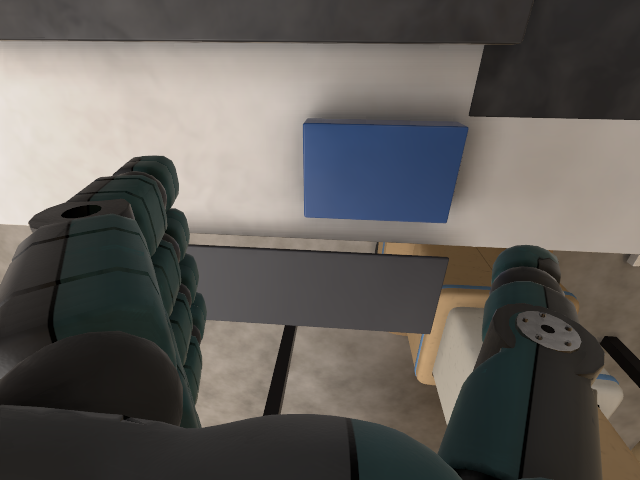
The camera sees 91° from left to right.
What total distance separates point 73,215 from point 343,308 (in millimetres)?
305

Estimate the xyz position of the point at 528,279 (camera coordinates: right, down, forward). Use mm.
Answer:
(90, 17, 135)

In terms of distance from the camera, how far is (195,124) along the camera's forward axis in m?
0.305

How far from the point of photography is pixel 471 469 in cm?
7.0

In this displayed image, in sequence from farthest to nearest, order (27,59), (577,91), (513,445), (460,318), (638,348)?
(638,348) > (460,318) > (27,59) > (577,91) > (513,445)

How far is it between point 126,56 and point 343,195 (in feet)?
0.761

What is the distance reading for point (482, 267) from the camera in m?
0.824

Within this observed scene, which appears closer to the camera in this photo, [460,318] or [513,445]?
[513,445]

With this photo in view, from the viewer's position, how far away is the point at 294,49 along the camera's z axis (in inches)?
10.56

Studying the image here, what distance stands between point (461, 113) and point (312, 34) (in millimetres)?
146

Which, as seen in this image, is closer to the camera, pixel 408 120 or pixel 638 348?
pixel 408 120

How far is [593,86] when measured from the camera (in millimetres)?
263

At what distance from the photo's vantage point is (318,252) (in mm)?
335

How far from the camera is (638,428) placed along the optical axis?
1625 millimetres

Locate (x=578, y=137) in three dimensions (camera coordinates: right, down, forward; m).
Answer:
(0.235, -0.093, 0.284)

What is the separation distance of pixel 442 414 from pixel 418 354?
1.116 meters

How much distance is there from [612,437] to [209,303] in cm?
68.2

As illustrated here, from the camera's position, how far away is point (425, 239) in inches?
13.65

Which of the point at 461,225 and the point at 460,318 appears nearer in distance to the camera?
the point at 461,225

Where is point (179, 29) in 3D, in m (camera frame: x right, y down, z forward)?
(-0.111, -0.167, 0.248)

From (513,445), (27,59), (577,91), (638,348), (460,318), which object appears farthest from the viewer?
(638,348)

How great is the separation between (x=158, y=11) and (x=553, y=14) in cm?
30.7

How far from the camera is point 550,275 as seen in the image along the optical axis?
0.140 metres
